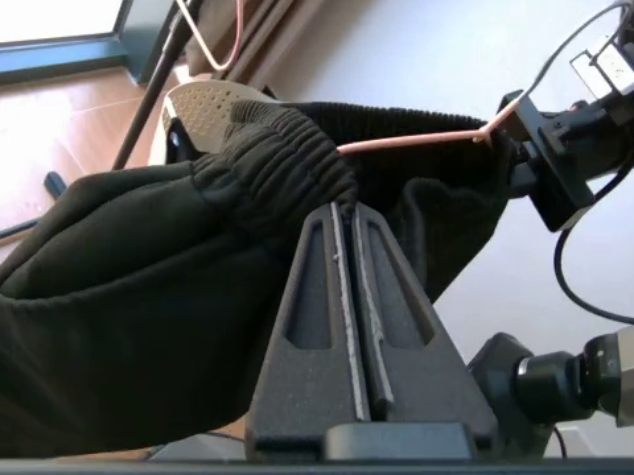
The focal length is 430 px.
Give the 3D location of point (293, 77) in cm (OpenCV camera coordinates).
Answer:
(-9.0, -62.7, 167.6)

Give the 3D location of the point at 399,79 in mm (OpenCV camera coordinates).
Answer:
(277, -531, 1445)

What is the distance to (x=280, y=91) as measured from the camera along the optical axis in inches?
68.08

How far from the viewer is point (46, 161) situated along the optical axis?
1200 mm

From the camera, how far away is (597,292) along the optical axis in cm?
126.7

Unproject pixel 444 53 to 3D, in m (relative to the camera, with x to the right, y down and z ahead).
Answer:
(0.398, -0.576, 1.341)

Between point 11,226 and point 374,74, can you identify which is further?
point 374,74

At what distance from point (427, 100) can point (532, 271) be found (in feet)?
2.117

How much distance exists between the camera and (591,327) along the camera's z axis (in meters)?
1.321

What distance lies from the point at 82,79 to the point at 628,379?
1578mm

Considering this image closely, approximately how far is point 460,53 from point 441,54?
58 millimetres

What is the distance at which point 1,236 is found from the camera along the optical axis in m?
1.047

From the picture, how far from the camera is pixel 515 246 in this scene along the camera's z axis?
1.366m

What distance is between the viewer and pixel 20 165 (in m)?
1.158

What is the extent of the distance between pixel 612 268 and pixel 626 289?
0.073 meters

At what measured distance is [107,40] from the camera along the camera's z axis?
146.5 centimetres

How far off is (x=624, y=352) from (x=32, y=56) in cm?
159.5

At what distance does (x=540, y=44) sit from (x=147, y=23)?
1189mm

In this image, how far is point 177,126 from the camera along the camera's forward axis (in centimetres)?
104.2
